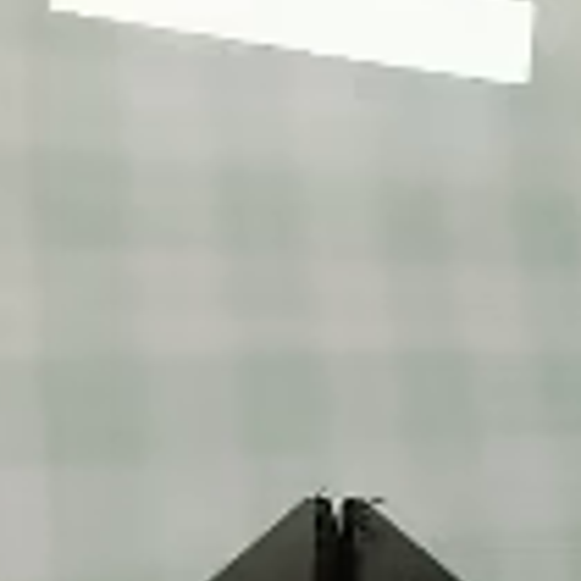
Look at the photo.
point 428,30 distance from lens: 25.0 in.
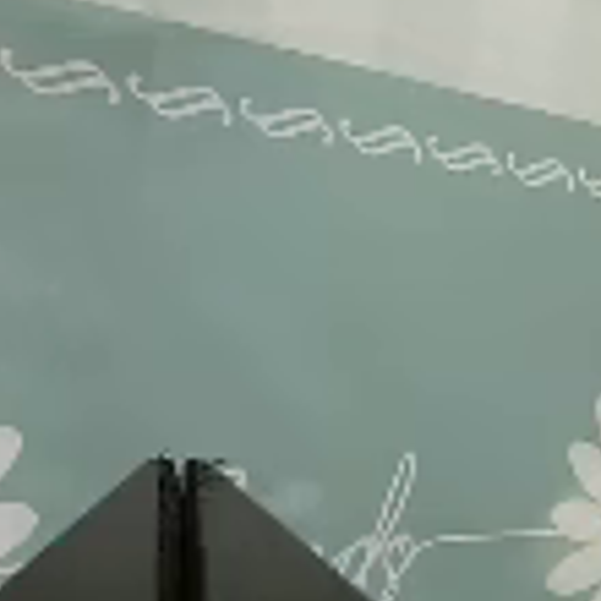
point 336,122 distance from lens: 14.0 in.
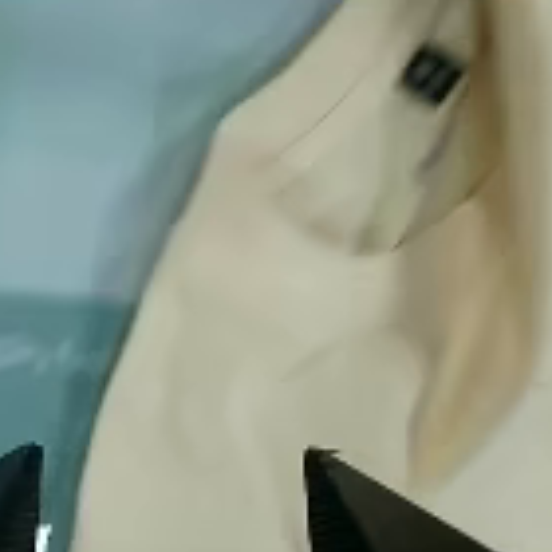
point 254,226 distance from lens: 11.3 in.
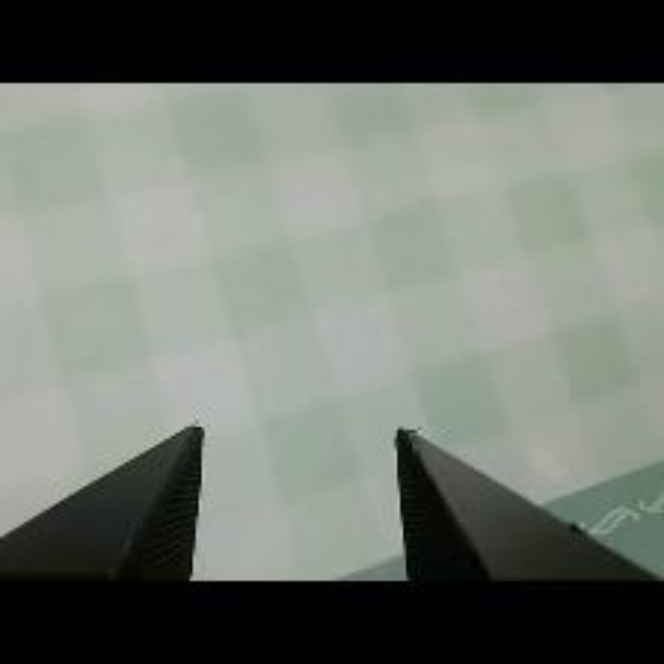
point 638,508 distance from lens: 14.0 in.
